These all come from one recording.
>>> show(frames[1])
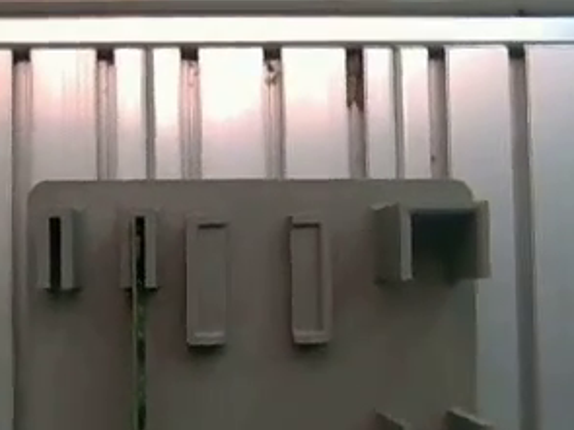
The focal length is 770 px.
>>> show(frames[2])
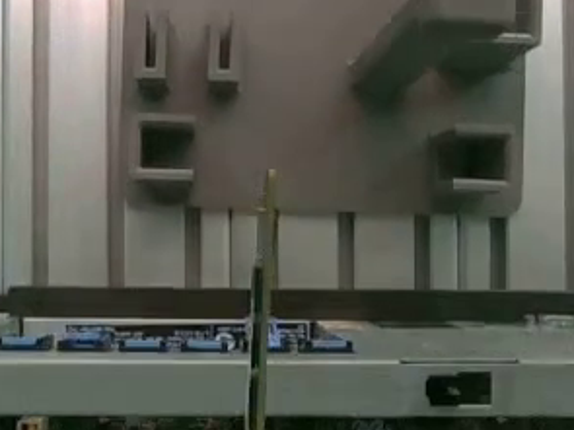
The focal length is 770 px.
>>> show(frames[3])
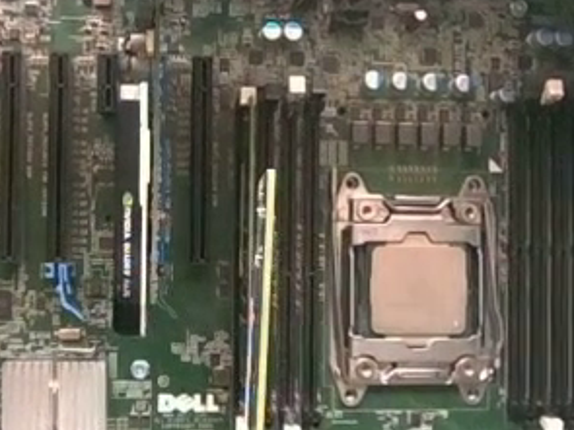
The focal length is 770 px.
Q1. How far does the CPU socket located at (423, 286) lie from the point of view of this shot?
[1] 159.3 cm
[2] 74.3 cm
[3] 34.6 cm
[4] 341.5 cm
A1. [3] 34.6 cm

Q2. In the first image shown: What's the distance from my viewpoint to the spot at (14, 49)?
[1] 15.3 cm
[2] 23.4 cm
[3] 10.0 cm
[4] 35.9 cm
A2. [4] 35.9 cm

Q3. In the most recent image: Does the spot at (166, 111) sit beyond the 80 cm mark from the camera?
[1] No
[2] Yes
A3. [1] No

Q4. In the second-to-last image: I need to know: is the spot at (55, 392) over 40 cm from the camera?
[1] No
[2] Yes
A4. [1] No

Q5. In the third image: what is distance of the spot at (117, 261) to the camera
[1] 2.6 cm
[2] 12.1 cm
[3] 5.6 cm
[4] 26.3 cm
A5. [4] 26.3 cm

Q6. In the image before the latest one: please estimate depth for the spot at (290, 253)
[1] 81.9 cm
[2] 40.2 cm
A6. [2] 40.2 cm

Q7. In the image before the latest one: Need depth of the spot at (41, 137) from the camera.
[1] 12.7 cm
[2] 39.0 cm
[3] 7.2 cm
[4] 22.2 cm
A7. [2] 39.0 cm

